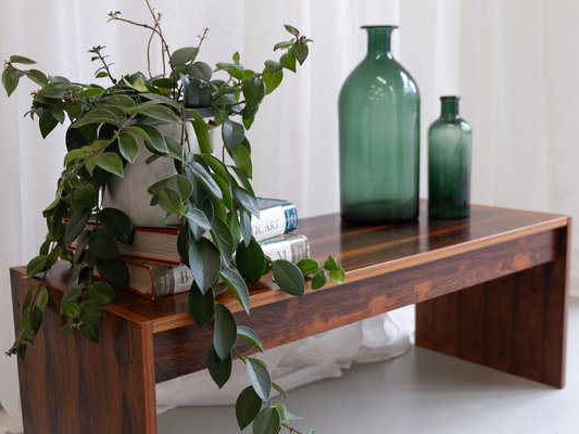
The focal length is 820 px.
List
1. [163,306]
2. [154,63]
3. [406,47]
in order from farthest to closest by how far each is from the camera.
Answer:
[406,47] → [154,63] → [163,306]

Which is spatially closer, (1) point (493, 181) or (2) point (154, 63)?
(2) point (154, 63)

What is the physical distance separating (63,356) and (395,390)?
0.95m

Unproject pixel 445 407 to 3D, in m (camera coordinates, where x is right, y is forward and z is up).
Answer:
(0.37, 1.92, -0.45)

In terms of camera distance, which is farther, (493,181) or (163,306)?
(493,181)

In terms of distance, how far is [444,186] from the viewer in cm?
190

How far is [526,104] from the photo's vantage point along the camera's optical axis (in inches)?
114

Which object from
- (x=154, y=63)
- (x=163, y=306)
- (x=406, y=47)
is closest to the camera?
(x=163, y=306)

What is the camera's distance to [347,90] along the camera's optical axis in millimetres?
1829

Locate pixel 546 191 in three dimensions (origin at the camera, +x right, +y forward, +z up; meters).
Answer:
(0.93, 2.92, 0.09)

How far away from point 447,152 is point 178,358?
0.94m

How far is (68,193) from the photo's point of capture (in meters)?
1.26

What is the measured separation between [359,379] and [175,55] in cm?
112

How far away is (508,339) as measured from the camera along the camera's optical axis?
2124 millimetres

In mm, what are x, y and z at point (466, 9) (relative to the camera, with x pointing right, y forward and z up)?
(603, 2770, 708)

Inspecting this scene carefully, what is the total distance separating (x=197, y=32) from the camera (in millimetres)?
1921

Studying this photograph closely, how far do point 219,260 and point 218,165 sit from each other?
0.50ft

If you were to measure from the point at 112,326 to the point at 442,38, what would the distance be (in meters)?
1.70

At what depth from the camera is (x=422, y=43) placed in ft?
8.34

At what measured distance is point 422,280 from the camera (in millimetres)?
1607

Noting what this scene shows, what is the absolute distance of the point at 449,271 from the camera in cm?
166

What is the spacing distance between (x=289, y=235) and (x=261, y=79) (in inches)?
11.4

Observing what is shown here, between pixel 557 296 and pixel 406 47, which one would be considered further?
pixel 406 47
